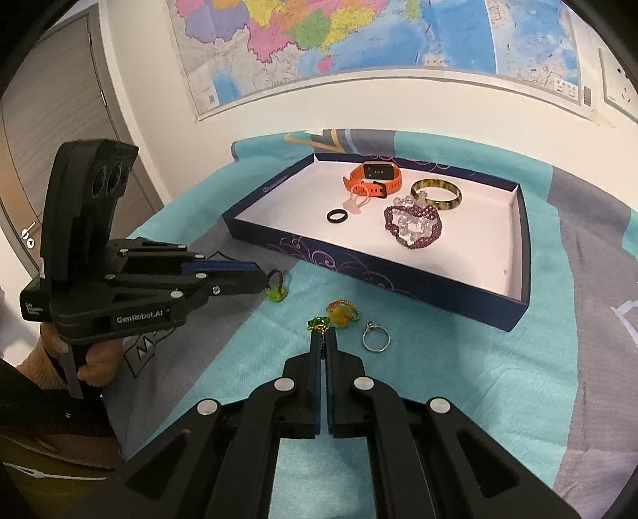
Between the spot at pixel (329,239) and the spot at pixel (443,248), the one more in the foreground is the spot at pixel (443,248).
Straight-line distance, the spot at pixel (399,146) to the spot at pixel (160,171): 130.0 centimeters.
Along the camera's viewing axis, the spot at pixel (185,382) is 15.5 centimeters out.
From the lens, the spot at pixel (227,215) is about 26.3 centimeters away.
